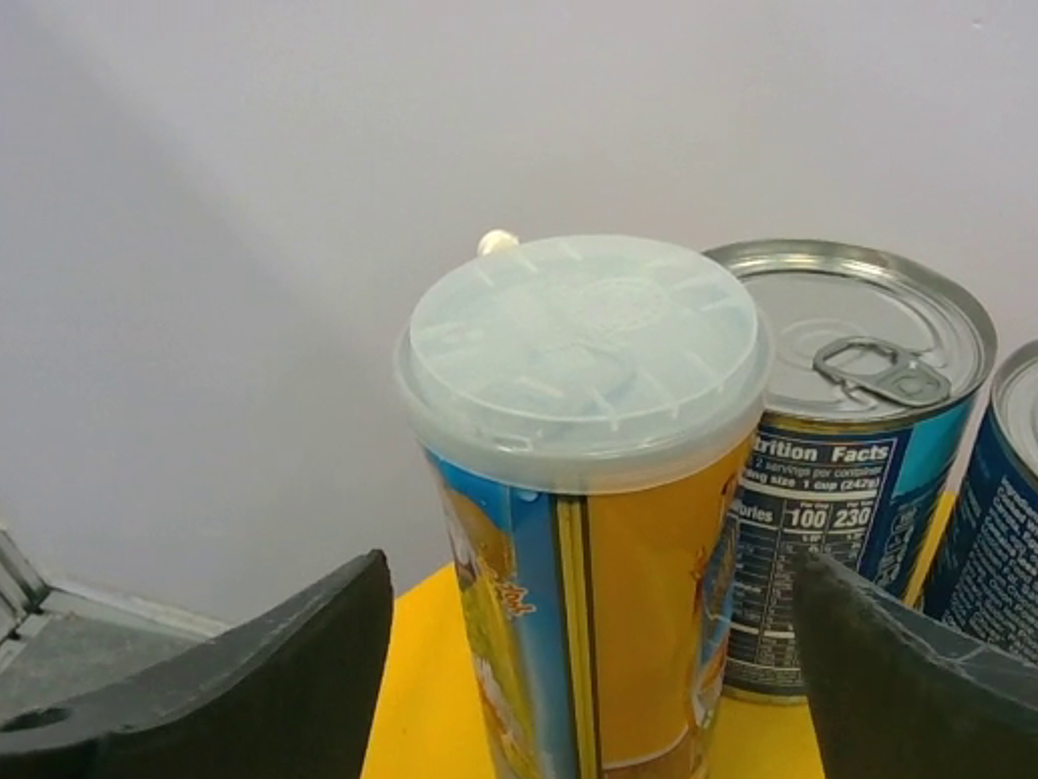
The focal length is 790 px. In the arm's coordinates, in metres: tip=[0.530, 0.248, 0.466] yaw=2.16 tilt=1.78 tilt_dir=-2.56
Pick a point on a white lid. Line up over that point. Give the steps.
White lid: at (588, 363)
Spot straight below the gripper: (589, 574)
Error right in the picture ≈ 0.000 m
Error up in the picture ≈ 0.006 m
Picture right, in the arm's axes = (cos(yaw), sin(yaw)) = (cos(2.16), sin(2.16)) = (-0.556, 0.831)
Picture up, in the arm's axes = (-sin(yaw), cos(yaw)) = (-0.831, -0.556)
Move = error right · picture right + error up · picture up = 0.000 · (-0.556, 0.831) + 0.006 · (-0.831, -0.556) = (-0.005, -0.003) m
New position = tip + move = (0.530, 0.248) + (-0.005, -0.003) = (0.525, 0.245) m
Distance to move = √((-0.005)² + (-0.003)²) = 0.006 m
Already lined up (within 0.02 m)? 0.006 < 0.02, so yes
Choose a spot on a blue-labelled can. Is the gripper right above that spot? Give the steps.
Blue-labelled can: at (888, 347)
Spot straight below the gripper: (589, 574)
Error right in the picture ≈ 0.072 m
Error up in the picture ≈ 0.063 m
Picture right, in the arm's axes = (cos(yaw), sin(yaw)) = (cos(2.16), sin(2.16)) = (-0.556, 0.831)
Picture up, in the arm's axes = (-sin(yaw), cos(yaw)) = (-0.831, -0.556)
Move = error right · picture right + error up · picture up = 0.072 · (-0.556, 0.831) + 0.063 · (-0.831, -0.556) = (-0.092, 0.025) m
New position = tip + move = (0.530, 0.248) + (-0.092, 0.025) = (0.438, 0.273) m
Distance to move = √((-0.092)² + 0.025²) = 0.095 m
Lined up (within 0.02 m)? 0.095 ≥ 0.02, so no
